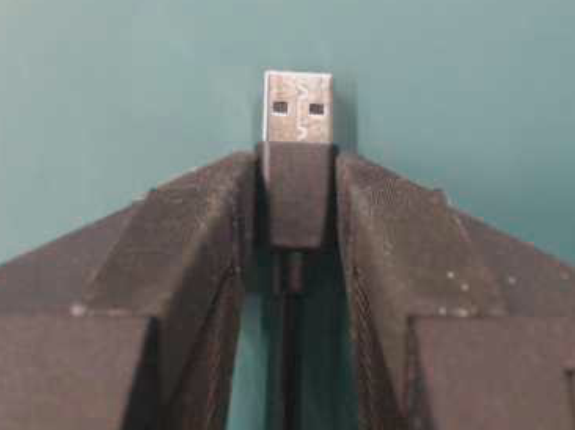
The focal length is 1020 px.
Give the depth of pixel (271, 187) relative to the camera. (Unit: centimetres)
15.9 centimetres

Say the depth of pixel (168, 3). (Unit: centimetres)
14.5 centimetres

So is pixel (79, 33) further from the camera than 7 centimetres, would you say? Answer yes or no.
yes

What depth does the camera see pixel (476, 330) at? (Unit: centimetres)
8.1 centimetres

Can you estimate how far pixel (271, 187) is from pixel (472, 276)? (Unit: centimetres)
7.0 centimetres

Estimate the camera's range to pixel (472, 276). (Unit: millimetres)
93 millimetres

